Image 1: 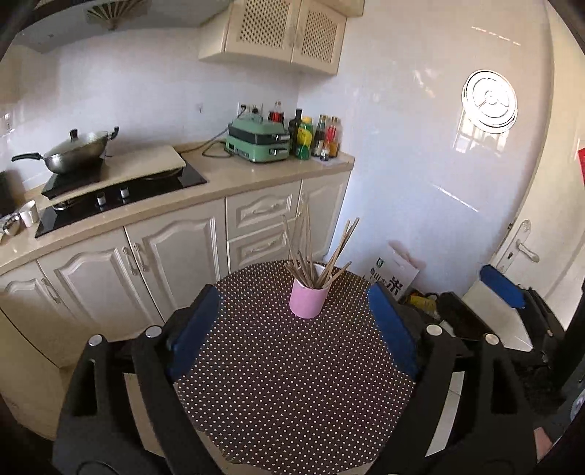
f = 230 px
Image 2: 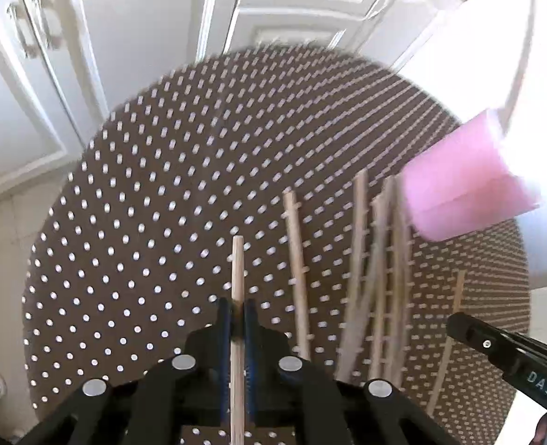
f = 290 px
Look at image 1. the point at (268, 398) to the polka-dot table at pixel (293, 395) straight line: 4.7 cm.
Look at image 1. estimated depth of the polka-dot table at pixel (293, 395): 33.6 cm.
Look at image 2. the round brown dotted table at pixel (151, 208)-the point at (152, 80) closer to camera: The round brown dotted table at pixel (151, 208).
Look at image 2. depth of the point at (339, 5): 57.5 cm.
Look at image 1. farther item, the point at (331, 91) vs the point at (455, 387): The point at (331, 91).
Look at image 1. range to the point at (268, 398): 32.4 cm.
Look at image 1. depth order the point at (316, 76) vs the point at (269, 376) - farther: The point at (316, 76).
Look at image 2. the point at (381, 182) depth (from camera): 22.8 cm.
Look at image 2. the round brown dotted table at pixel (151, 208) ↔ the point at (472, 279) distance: 29.8 cm.
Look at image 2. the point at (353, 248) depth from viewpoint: 19.9 cm.
